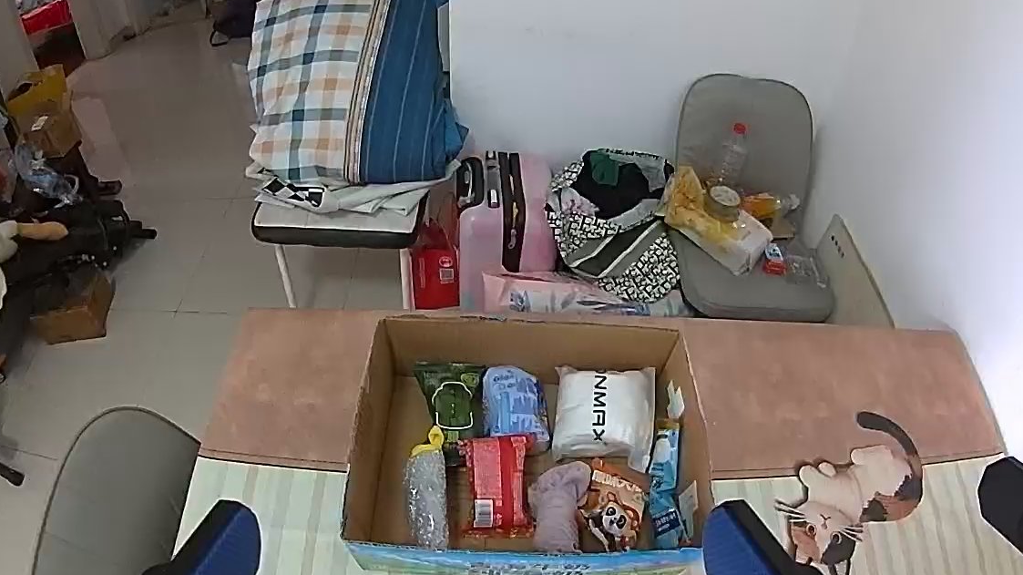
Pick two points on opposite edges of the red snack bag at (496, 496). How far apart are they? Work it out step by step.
True span ~ 9.9 cm
Edges: (493, 438), (499, 535)
Span in pixels = sqrt((499 - 493)**2 + (535 - 438)**2) = 97 px
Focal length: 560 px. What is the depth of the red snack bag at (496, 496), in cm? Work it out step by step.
Depth = focal length * true span / span in pixels = 560 * 9.9 / 97 = 57.2 cm
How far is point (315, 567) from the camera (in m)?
0.53
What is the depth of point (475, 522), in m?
0.53
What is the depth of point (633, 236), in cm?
128.1
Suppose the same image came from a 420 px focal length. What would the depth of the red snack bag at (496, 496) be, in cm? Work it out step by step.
Depth = focal length * true span / span in pixels = 420 * 9.9 / 97 = 42.9 cm
